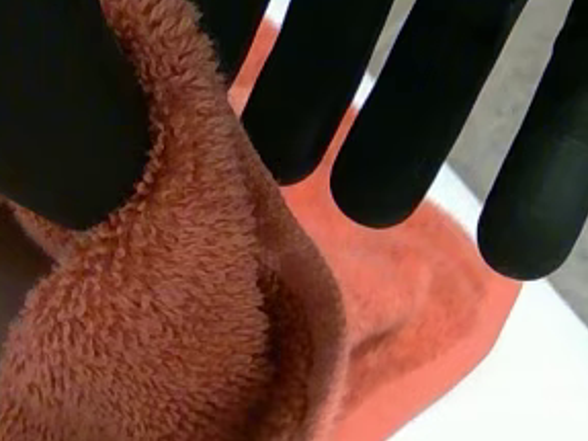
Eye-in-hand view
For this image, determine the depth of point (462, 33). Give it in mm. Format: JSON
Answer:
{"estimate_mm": 133}
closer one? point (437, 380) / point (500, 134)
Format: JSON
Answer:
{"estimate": "point (437, 380)"}
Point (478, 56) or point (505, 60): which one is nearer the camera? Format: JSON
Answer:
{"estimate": "point (478, 56)"}
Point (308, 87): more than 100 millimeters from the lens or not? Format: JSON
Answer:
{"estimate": true}
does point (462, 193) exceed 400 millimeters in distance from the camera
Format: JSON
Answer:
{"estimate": true}
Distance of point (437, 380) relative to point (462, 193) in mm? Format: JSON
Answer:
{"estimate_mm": 306}
